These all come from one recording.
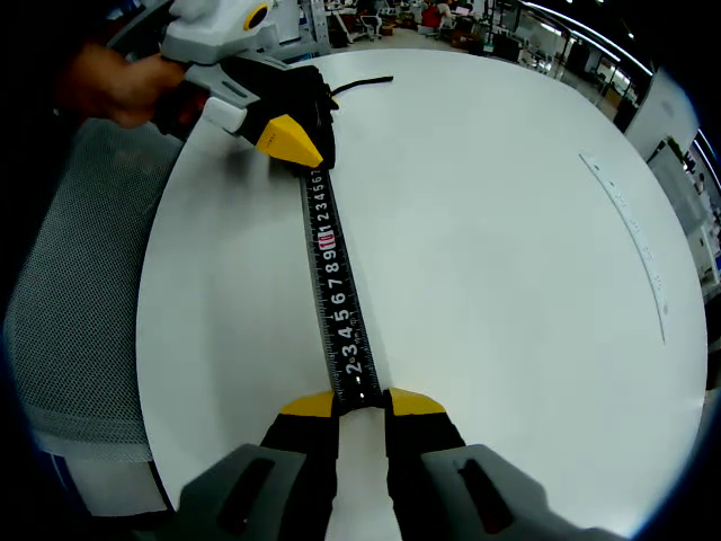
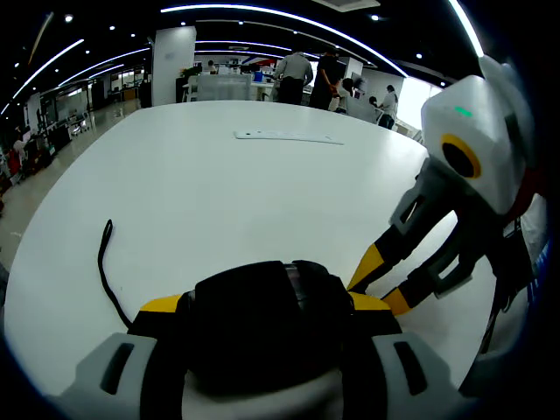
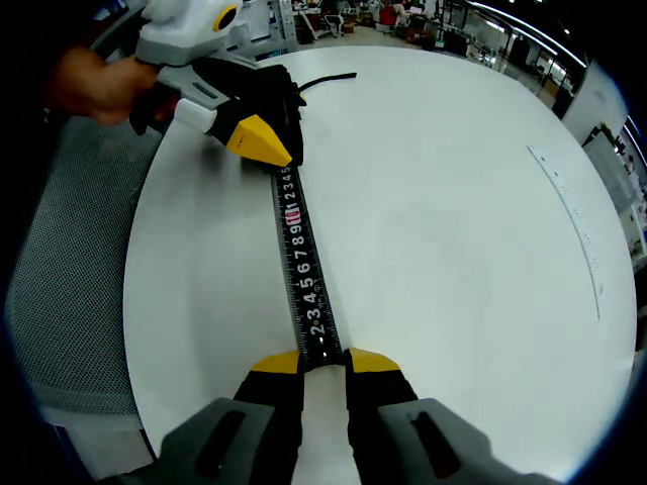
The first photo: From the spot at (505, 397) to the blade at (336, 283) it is 12.5cm.
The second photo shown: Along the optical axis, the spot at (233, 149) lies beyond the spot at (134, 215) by 15.2cm.
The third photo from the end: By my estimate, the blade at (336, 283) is 13.2cm from the camera.
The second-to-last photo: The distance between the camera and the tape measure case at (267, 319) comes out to 5.4cm.
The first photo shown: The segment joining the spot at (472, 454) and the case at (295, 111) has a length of 21.2cm.
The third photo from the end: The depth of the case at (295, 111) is 13.8cm.
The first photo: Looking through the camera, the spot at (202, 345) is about 13.7cm away.
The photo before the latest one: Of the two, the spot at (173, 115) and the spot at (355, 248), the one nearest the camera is the spot at (355, 248).
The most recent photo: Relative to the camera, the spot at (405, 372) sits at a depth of 11.4cm.
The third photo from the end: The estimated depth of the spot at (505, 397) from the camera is 11.4cm.
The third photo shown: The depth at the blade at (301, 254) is 13.6cm.
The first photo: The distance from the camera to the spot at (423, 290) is 14.3cm.
